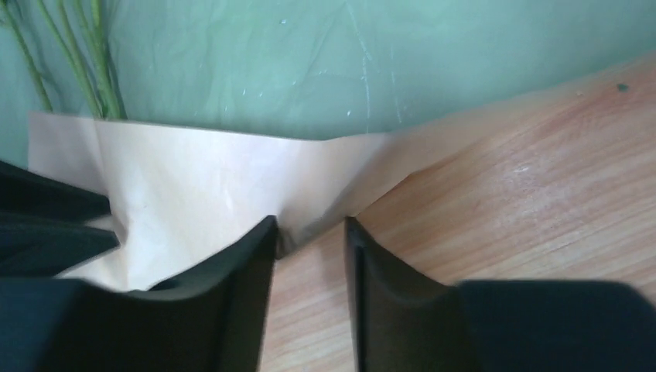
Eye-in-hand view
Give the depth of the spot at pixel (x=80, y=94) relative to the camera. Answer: 235 mm
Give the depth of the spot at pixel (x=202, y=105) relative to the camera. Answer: 195 mm
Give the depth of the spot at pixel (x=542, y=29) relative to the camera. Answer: 133 mm
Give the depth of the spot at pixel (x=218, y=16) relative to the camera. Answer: 190 mm
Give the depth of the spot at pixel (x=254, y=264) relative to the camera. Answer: 101 mm
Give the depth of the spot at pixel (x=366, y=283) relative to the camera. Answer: 87 mm
